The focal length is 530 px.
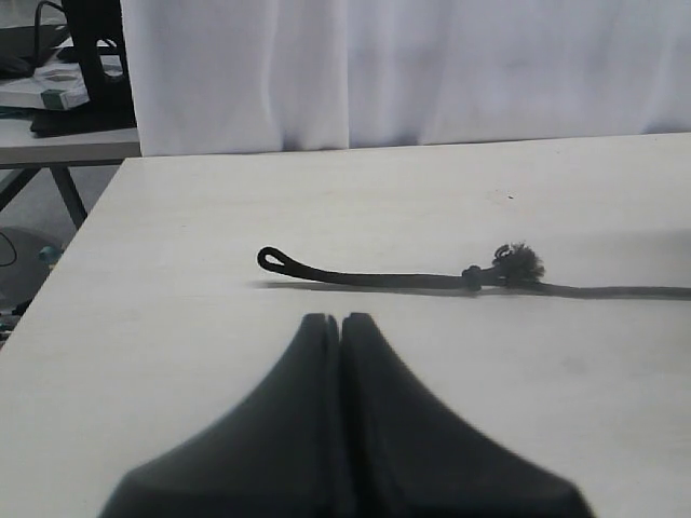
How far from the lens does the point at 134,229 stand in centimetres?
52.7

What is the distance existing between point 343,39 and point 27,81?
53.8 centimetres

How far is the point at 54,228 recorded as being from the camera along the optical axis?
1.736 meters

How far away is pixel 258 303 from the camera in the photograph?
424mm

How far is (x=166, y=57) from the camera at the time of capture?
1.997 ft

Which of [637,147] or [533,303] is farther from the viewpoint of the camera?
[637,147]

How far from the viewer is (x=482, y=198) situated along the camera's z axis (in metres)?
0.570

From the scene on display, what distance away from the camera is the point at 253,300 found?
428 millimetres

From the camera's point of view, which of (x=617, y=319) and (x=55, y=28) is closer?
(x=617, y=319)

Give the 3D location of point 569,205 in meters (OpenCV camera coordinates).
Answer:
(0.233, -0.030, 0.551)

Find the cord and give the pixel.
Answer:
(379, 280)

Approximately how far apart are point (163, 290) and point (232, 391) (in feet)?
0.433

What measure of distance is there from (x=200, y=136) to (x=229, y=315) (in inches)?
12.85

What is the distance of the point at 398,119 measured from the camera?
679 mm

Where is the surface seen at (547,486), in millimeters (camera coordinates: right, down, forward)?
(21, 26, 55)

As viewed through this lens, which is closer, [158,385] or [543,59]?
[158,385]

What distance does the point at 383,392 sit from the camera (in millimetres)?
81

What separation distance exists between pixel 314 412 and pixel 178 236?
18.36 inches
